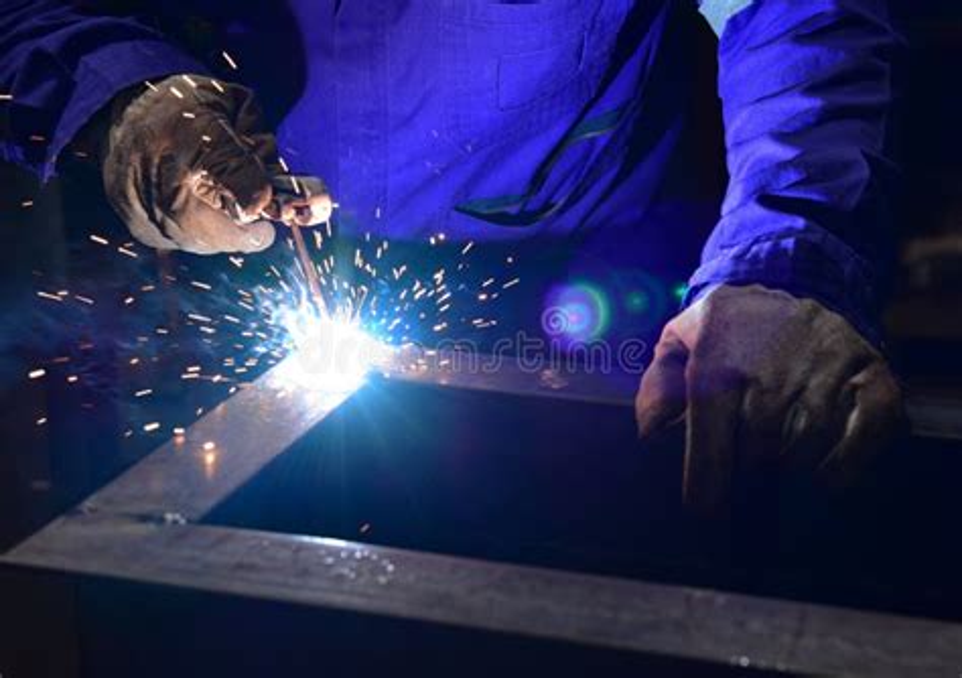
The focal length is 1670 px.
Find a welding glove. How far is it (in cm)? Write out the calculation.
Location: (766, 392)
Endpoints: (642, 382), (900, 402)
Size in the image = sqrt((900 - 642)^2 + (402 - 382)^2) = 259 px
Actual size ≈ 15.0 cm
Depth = focal length * actual size / size in the image = 1670 * 15.0 / 259 = 96.7 cm
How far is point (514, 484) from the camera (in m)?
1.101
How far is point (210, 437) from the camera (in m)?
0.994
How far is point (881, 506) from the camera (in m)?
1.040
